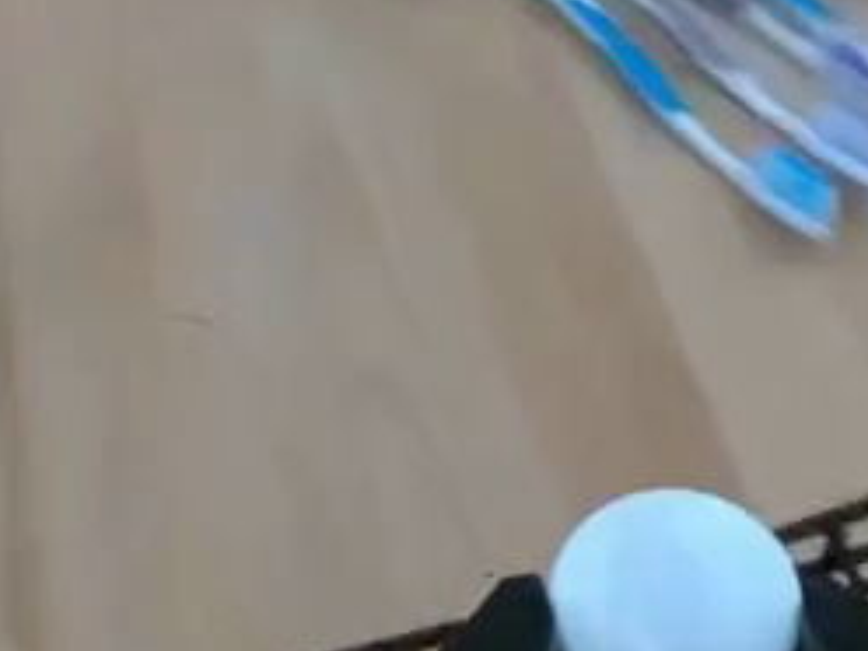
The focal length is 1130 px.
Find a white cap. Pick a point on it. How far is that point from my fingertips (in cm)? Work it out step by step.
Where the fingertips would meet: pixel (664, 621), depth ≈ 10.9 cm
White cap: pixel (670, 579), depth ≈ 9.9 cm
Forward = object depth − fingertip depth = 9.9 − 10.9 = -1.0 cm
Right of the fingertips ≈ 0.0 cm
Down from the fingertips ≈ -0.5 cm
Straight-line distance = √(forward² + right² + down²) = √((-1.0)² + 0.0² + (-0.5)²) = 1.1 cm
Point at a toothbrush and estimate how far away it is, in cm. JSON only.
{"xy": [778, 180], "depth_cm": 32.6}
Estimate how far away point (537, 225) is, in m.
0.34
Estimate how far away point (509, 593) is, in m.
0.10
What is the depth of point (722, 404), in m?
0.30
